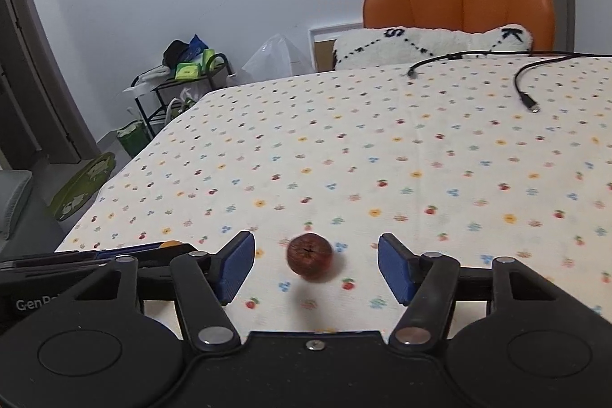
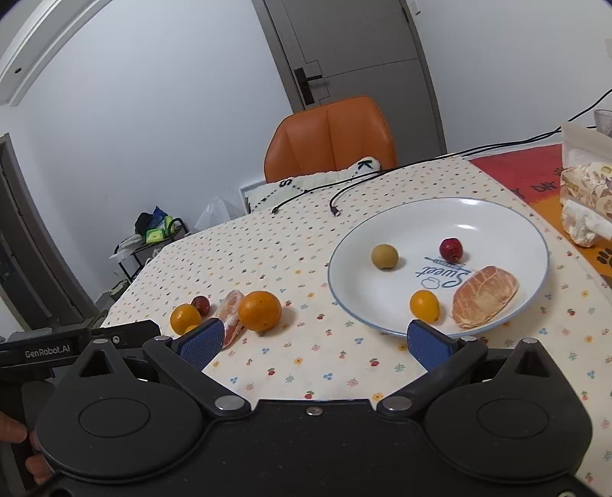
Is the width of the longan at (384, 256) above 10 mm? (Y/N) Y
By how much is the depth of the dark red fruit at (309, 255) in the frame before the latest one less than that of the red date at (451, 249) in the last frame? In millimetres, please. 75
